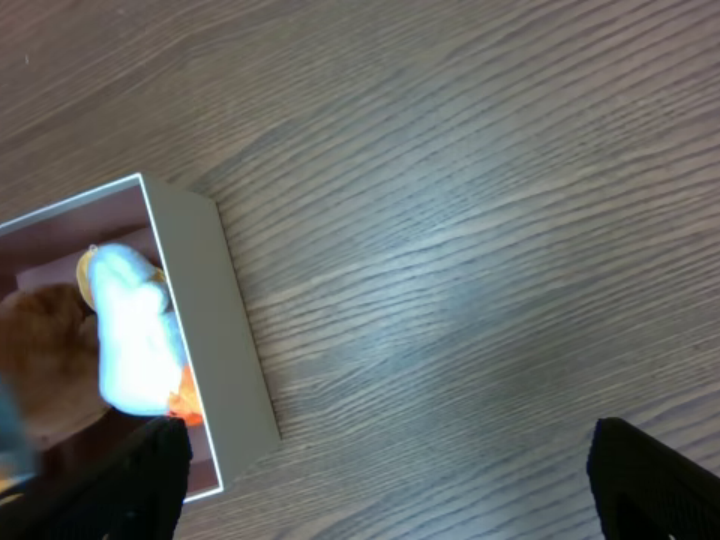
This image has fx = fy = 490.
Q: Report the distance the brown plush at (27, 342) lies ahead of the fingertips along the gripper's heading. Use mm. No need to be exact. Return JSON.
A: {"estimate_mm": 190}
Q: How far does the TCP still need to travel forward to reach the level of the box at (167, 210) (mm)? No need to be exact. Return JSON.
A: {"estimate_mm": 218}
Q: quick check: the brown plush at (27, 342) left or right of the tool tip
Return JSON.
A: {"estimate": "left"}
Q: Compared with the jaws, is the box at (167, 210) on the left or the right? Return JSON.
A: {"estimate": "left"}
